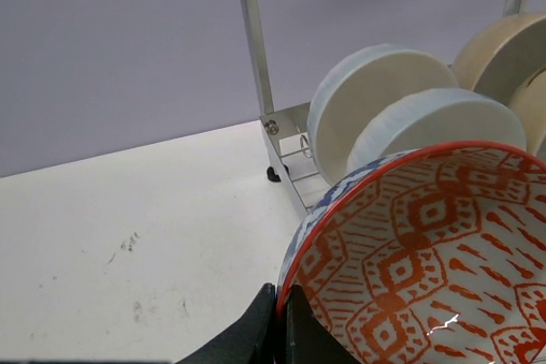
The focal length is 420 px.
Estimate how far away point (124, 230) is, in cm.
41.3
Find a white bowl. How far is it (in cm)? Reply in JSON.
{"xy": [384, 73], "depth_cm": 29.1}
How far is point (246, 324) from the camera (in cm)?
10.4
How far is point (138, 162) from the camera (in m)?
0.49
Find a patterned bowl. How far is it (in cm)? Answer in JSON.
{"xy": [434, 261], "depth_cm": 18.1}
